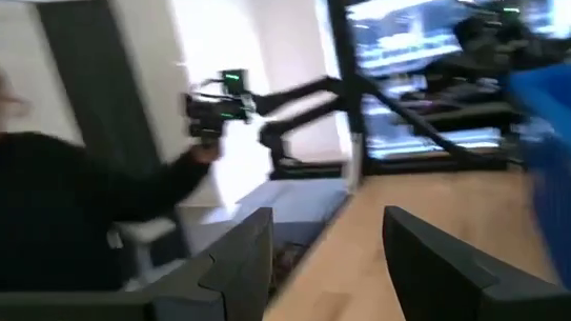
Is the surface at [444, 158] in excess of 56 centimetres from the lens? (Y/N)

Y.

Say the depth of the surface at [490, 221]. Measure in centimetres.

Approx. 50 centimetres.

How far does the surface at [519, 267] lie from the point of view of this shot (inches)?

Approx. 15 inches.

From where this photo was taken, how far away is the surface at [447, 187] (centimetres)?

Approx. 66 centimetres.

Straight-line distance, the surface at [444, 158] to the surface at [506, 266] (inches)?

Approx. 30 inches.

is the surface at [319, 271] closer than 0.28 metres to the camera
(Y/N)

N.

